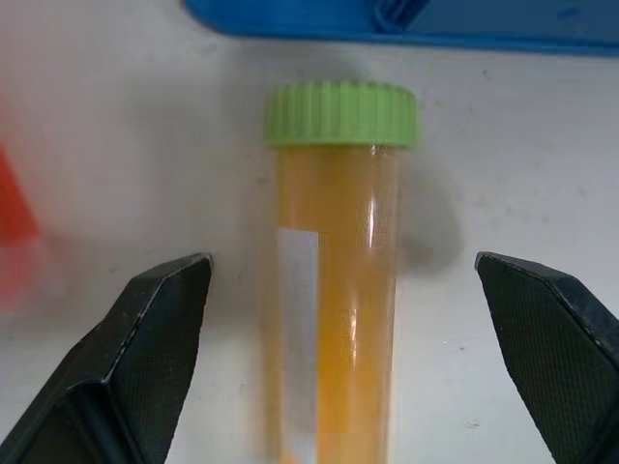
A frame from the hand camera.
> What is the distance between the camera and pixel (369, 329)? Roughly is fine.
9 cm
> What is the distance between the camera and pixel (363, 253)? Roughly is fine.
9 cm
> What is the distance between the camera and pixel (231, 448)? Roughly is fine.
12 cm
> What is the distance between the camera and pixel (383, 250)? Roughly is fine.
9 cm
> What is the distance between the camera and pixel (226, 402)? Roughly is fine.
11 cm
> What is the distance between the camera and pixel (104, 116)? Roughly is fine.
10 cm
